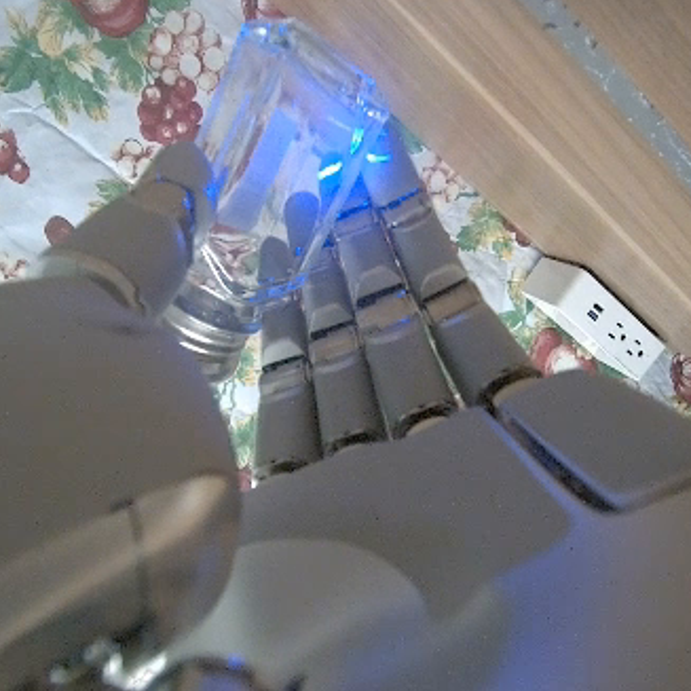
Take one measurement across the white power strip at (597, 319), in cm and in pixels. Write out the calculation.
Real span ~ 15.1 cm
Edges: (535, 265), (649, 365)
Span in pixels = sqrt((649 - 535)**2 + (365 - 265)**2) = 152 px
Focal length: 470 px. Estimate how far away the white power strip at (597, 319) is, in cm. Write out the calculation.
Depth = focal length * real span / span in pixels = 470 * 15.1 / 152 = 46.7 cm
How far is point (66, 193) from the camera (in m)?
0.415
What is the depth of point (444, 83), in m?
0.324
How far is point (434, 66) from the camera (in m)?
0.312
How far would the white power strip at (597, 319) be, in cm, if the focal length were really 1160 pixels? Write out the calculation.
Depth = focal length * real span / span in pixels = 1160 * 15.1 / 152 = 115.2 cm
